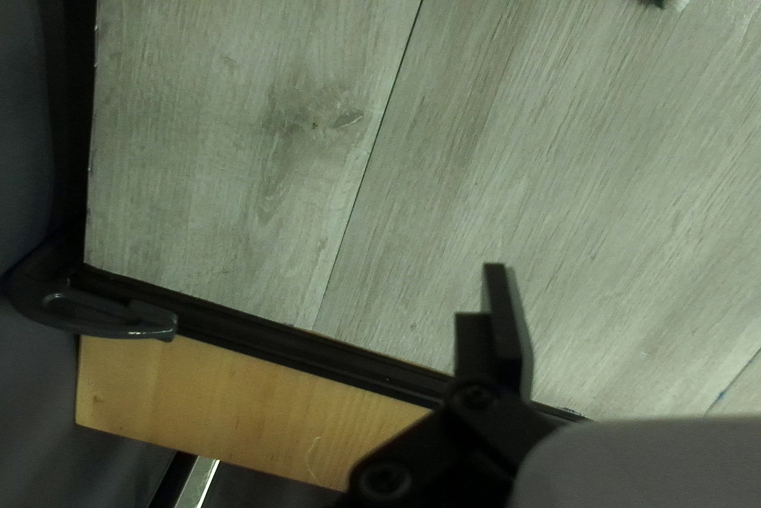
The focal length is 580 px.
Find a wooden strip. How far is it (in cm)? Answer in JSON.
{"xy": [243, 83], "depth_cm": 32.5}
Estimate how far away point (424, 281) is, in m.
0.392
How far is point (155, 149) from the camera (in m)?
0.344
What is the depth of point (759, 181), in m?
0.353
